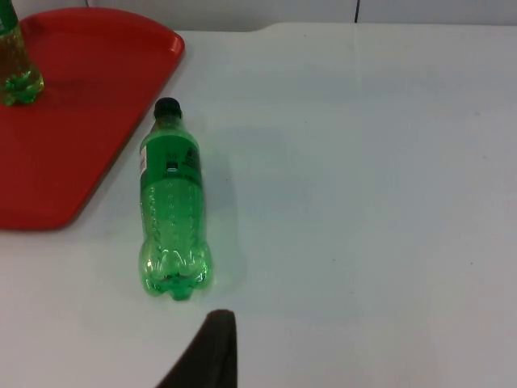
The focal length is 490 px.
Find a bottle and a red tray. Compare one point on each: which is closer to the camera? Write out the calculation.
Bottle: pixel (174, 252), depth ≈ 42.2 cm
Red tray: pixel (105, 61), depth ≈ 66.9 cm
Depths: 42.2 < 66.9
Closer to the camera: bottle
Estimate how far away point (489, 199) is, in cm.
50.3
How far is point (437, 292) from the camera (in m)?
0.44
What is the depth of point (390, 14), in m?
0.71
